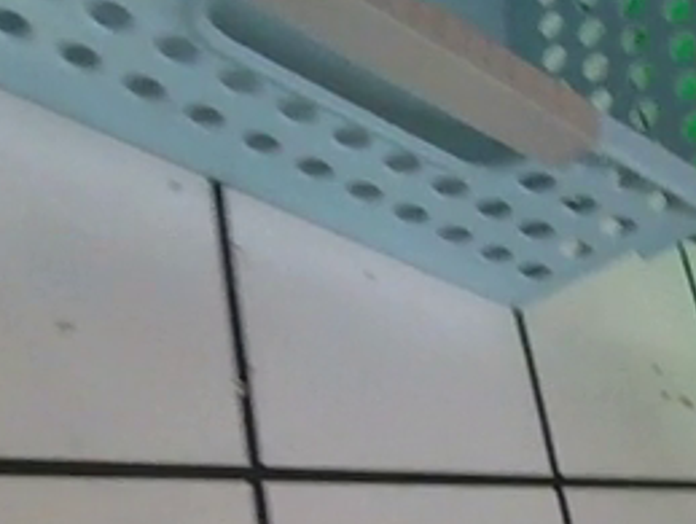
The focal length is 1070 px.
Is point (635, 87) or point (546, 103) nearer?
point (546, 103)

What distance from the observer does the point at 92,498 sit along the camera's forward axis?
213mm

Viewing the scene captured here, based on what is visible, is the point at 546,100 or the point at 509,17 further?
the point at 509,17

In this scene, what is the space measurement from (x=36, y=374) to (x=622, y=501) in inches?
6.95

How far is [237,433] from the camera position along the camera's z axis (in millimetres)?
240

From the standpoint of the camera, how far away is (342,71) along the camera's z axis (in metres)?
0.233

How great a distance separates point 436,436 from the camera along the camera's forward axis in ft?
0.905

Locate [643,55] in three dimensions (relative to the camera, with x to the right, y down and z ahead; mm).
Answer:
(88, -61, 317)

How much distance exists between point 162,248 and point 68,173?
26mm

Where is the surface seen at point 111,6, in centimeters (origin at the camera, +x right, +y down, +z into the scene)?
(-4.5, -4.9, 21.9)

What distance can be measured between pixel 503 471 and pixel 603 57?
13.6 cm

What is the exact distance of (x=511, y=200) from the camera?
0.872 ft

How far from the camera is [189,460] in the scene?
230 millimetres

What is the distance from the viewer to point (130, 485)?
0.719ft

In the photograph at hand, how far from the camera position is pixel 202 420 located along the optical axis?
237mm

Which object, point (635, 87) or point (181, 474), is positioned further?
point (635, 87)

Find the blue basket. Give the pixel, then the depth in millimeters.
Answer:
(272,108), 242 millimeters

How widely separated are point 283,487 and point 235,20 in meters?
0.101
